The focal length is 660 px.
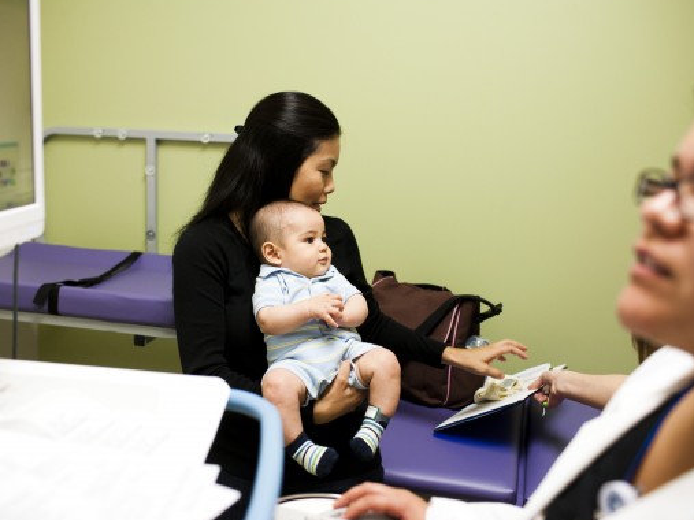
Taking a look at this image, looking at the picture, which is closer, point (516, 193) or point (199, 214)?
point (199, 214)

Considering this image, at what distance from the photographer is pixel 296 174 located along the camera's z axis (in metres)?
1.51

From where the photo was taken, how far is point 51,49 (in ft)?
8.03

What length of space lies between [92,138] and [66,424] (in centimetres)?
195

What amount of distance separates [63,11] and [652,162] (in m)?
2.14

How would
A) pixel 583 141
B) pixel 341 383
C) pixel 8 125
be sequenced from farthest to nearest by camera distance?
1. pixel 583 141
2. pixel 341 383
3. pixel 8 125

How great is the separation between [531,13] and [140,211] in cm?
155

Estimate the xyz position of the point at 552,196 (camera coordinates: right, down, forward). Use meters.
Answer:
(0.70, -0.22, 2.26)

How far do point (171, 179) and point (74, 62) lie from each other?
56cm

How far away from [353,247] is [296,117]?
0.39m

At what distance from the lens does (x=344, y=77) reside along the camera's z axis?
229 cm

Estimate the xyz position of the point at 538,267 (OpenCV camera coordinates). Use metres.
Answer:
(0.67, 0.03, 2.30)

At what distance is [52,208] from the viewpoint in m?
2.55

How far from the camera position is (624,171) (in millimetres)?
2226

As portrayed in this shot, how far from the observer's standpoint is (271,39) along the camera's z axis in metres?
2.30

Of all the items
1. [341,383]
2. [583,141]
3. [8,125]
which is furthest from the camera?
[583,141]

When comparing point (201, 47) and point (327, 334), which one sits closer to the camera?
point (327, 334)

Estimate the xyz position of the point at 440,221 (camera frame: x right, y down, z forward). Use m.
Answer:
(0.33, -0.14, 2.32)

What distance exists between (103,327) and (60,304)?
0.12 meters

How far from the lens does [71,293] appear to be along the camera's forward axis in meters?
1.71

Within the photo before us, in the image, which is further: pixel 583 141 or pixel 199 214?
pixel 583 141

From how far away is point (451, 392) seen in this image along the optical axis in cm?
187

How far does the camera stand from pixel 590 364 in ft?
7.67
